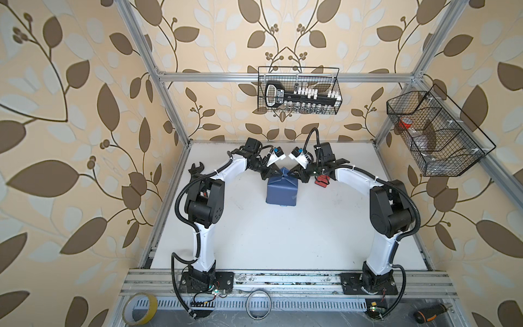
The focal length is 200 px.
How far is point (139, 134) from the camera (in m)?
0.842
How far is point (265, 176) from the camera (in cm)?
83.5
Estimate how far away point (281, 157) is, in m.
0.835
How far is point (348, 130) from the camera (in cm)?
119.5
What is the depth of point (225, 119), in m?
1.141
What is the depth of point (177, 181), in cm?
108.0
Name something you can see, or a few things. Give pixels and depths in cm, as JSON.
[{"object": "red white object in basket", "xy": [404, 121], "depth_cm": 89.9}, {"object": "black socket set tool", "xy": [299, 100], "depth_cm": 86.9}]
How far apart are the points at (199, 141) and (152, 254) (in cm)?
65.4
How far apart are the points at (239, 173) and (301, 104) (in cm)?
42.9
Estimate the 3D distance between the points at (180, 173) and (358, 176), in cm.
90.8
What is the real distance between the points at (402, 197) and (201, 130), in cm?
105.4
